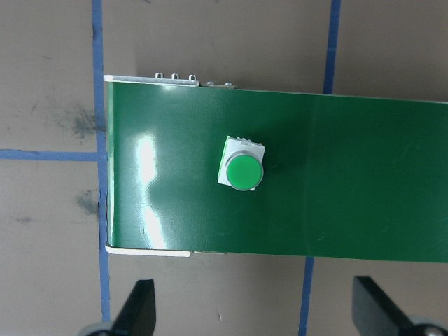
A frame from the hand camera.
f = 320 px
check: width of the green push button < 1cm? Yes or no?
No.

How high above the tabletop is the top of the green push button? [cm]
11.4cm.

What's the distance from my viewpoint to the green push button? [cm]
24.6cm.

